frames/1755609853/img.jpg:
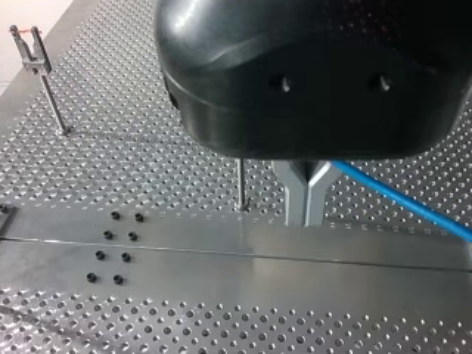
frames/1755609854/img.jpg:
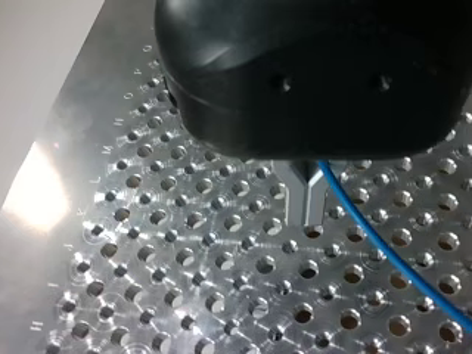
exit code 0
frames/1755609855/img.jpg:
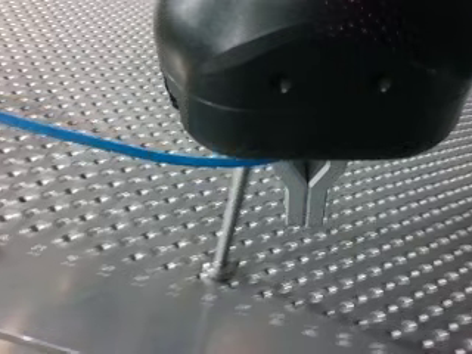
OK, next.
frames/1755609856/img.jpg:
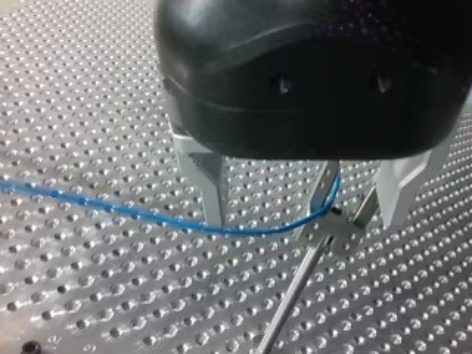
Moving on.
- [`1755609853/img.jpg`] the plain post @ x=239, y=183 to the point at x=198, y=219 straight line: 7.2 cm.
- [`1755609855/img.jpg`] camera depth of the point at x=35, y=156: 33.3 cm.
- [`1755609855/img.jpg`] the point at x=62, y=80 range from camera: 43.6 cm.
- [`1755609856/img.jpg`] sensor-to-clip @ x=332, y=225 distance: 20.9 cm.
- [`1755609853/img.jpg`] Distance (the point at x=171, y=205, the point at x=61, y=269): 14.9 cm.
